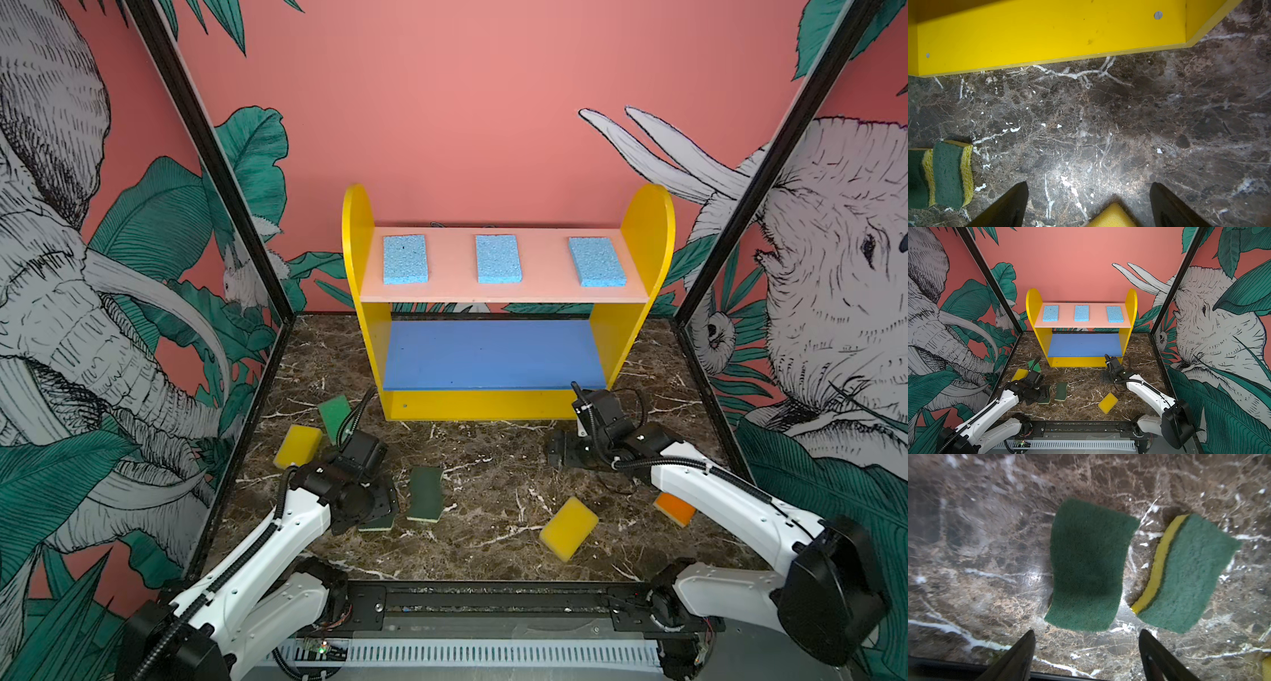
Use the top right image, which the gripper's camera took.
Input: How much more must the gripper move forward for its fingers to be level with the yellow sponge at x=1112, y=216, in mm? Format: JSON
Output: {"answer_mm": 31}
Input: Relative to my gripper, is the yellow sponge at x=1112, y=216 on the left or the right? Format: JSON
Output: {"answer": "right"}
